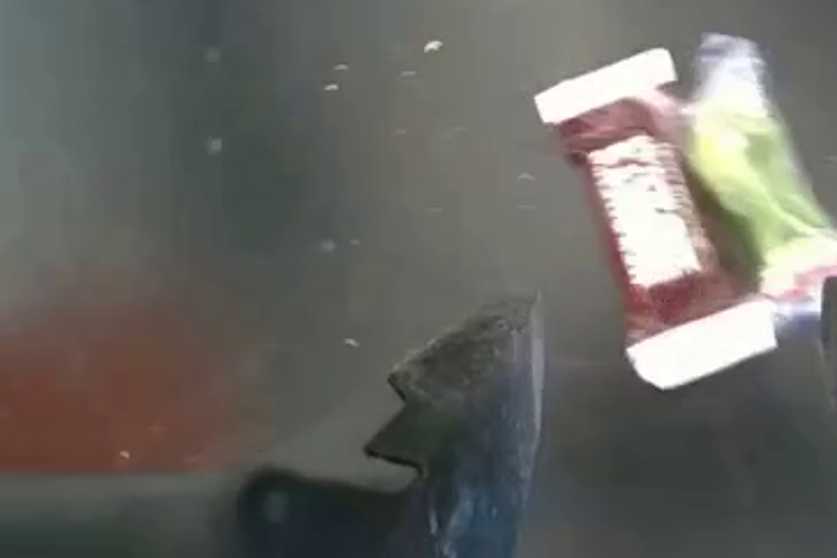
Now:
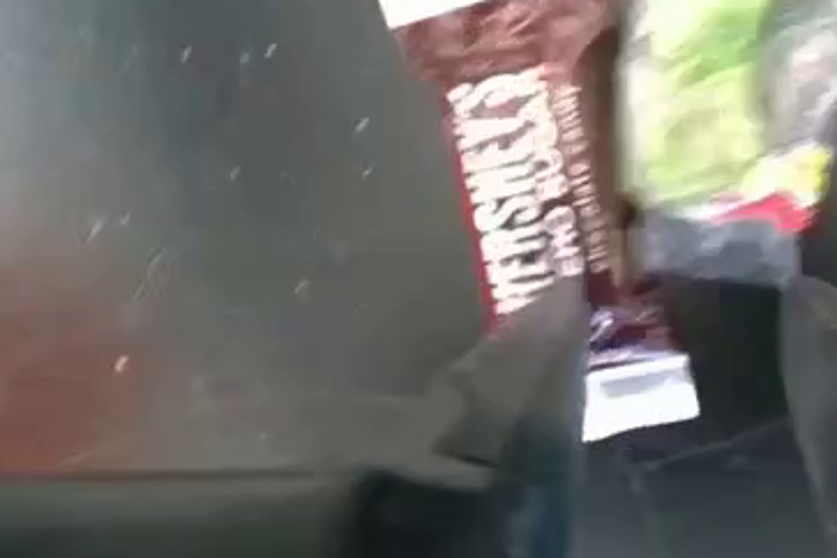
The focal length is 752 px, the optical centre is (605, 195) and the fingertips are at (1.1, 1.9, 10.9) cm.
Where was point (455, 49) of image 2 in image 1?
[590, 132]
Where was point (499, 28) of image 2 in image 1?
[617, 117]
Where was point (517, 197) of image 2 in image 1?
[640, 211]
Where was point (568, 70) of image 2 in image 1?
[661, 134]
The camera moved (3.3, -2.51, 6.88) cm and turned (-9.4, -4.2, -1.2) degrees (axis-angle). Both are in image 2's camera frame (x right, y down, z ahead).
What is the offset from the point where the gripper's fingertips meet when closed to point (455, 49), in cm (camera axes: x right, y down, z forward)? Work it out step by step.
Same point in image 1: (590, 132)
Lens distortion: small
Without the rotation = (590, 132) rotated by (9.4, 4.2, 1.2) degrees = (648, 5)
Shift in x = 648 - 455 = 193 px
Pixels from centre = 648 - 605 = 43 px
Depth = (focal length * move right - pixels from centre * move ahead) / shift = (752 * 3.3 - 43 * 6.88) / 193 = (2481.6 - 295.84) / 193 = 2185.76 / 193 = 11.3 cm
Right of the camera = (x - centre x) * depth / focal length = (455 - 605) * 11.3 / 752 = -2.3 cm
Down from the camera = (y - centre y) * depth / focal length = (49 - 195) * 11.3 / 752 = -2.2 cm
From the fingertips = (right, down, depth) - fingertips = (-2.3, -2.2, 11.3) - (1.1, 1.9, 10.9) = (-3.4, -4.1, 0.4) cm
Between the fingers? no
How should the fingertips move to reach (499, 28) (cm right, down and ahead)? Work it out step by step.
Same point in image 1: (617, 117)
Lens distortion: small
Without the rotation = (617, 117) rotated by (9.4, 4.2, 1.2) degrees = (677, -11)
Shift in x = 677 - 499 = 178 px
Pixels from centre = 677 - 605 = 72 px
Depth = (focal length * move right - pixels from centre * move ahead) / shift = (752 * 3.3 - 72 * 6.88) / 178 = (2481.6 - 495.36) / 178 = 1986.24 / 178 = 11.2 cm
Right of the camera = (x - centre x) * depth / focal length = (499 - 605) * 11.2 / 752 = -1.6 cm
Down from the camera = (y - centre y) * depth / focal length = (28 - 195) * 11.2 / 752 = -2.5 cm
From the fingertips = (right, down, depth) - fingertips = (-1.6, -2.5, 11.2) - (1.1, 1.9, 10.9) = (-2.7, -4.4, 0.3) cm
Between the fingers? no
